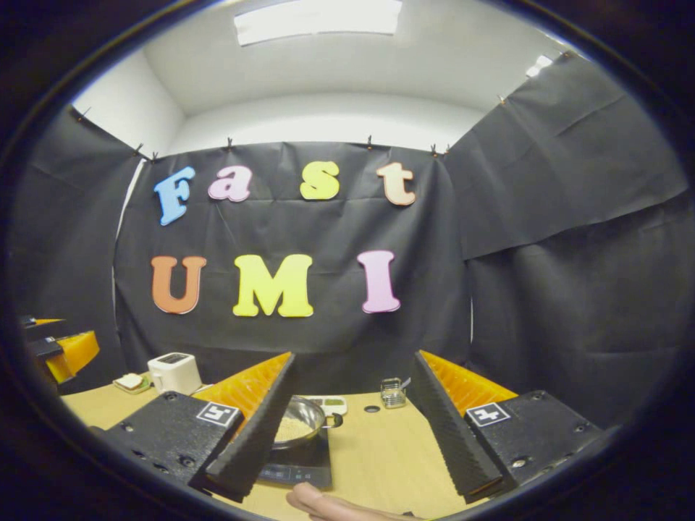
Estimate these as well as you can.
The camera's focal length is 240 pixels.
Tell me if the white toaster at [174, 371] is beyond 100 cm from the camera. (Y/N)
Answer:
N.
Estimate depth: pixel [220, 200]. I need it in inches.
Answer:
41.0 in.
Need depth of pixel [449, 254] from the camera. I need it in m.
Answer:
1.059 m.
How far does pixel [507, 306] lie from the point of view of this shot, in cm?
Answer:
73.6 cm.
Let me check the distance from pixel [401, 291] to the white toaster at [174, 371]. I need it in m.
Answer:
1.023 m.
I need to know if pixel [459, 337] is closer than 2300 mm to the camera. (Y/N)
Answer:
Y.
